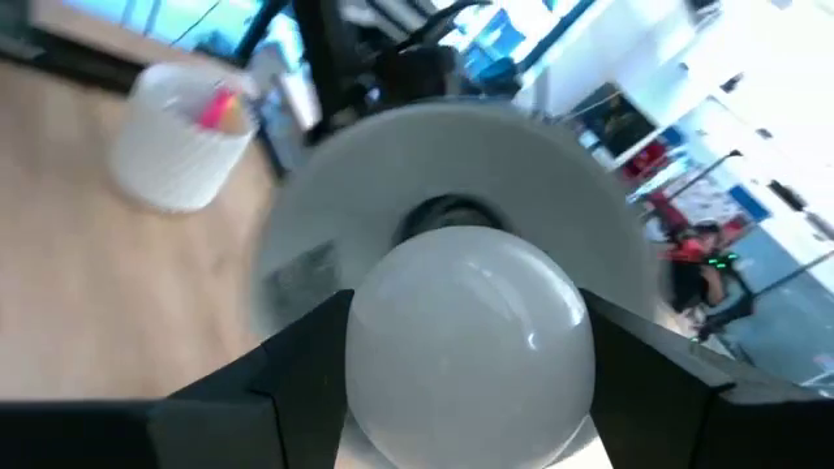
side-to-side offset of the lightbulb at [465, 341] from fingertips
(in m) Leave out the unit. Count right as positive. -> -0.003
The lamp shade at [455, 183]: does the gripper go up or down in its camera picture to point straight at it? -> up
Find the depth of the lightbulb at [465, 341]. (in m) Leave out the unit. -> 0.080
